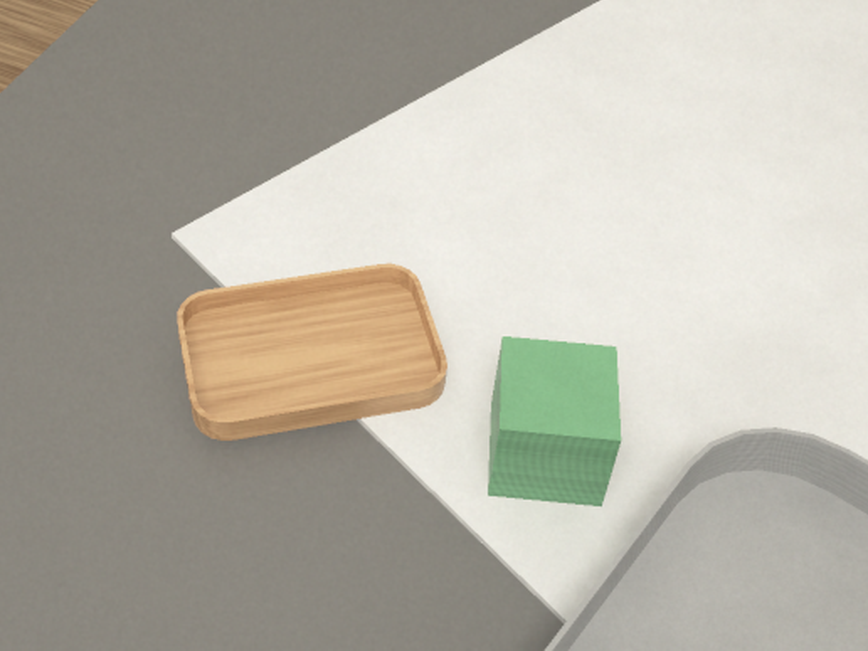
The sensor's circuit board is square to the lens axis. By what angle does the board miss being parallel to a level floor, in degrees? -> approximately 40°
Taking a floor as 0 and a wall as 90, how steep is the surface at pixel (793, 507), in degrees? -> approximately 0°
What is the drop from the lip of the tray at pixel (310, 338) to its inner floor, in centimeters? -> approximately 0.8cm
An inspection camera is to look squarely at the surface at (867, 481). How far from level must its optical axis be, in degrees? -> approximately 0°
